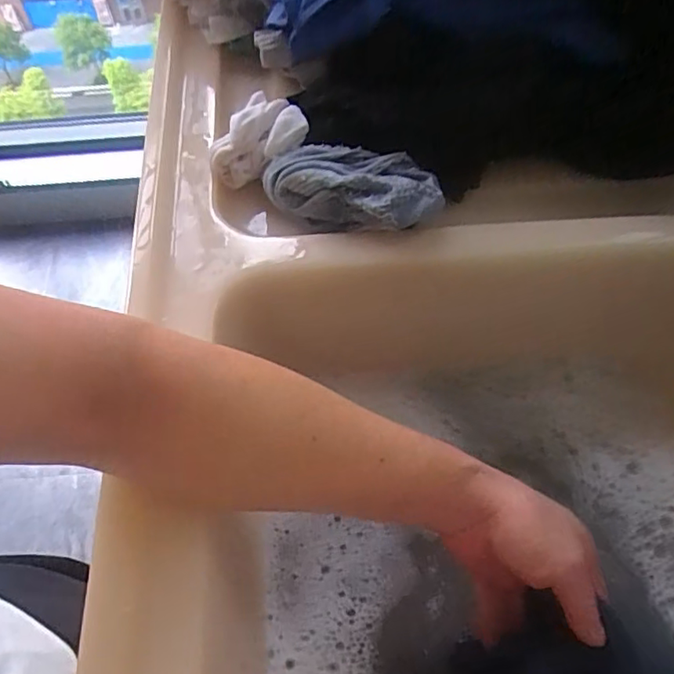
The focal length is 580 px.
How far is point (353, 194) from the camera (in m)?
0.387
